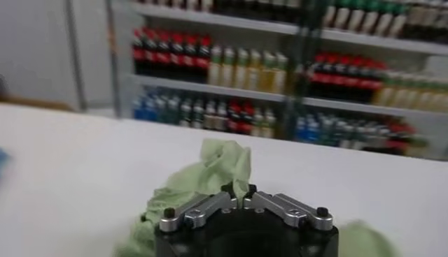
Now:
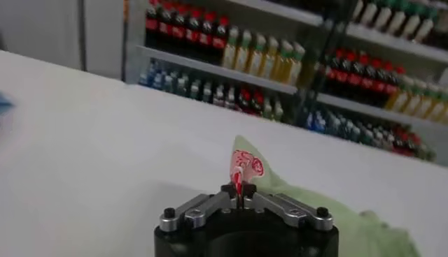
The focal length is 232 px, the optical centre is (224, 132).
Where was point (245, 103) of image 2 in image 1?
[236, 116]
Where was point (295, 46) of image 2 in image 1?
[276, 56]
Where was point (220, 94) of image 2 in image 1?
[212, 110]
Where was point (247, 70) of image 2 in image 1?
[234, 84]
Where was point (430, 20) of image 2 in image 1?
[401, 15]
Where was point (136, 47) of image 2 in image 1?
[126, 77]
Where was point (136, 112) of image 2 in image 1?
[122, 147]
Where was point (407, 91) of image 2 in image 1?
[391, 84]
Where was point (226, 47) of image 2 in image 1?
[210, 65]
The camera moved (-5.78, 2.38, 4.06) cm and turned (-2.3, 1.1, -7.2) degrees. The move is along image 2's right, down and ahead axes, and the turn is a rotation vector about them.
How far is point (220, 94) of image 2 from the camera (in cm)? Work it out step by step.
Match in image 1: (212, 110)
Lens distortion: small
With the camera's turn undone = (212, 110) rotated by (2.3, -1.1, 7.2) degrees = (211, 99)
Shift in x = 211 - 220 = -9 px, too small to triangulate
Depth by eye ≈ 131.4 cm
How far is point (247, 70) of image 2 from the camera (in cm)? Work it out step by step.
Match in image 1: (234, 84)
Lens distortion: small
With the camera's turn undone = (234, 84) rotated by (2.3, -1.1, 7.2) degrees = (236, 76)
Shift in x = 236 - 247 = -11 px
Pixels from centre = 236 - 224 = 12 px
Depth = (focal length * move right - pixels from centre * move ahead) / shift = (232 * (-5.78) - 12 * 4.06) / (-11) = (-1340.96 - 48.72) / (-11) = -1389.68 / (-11) = 126.3 cm
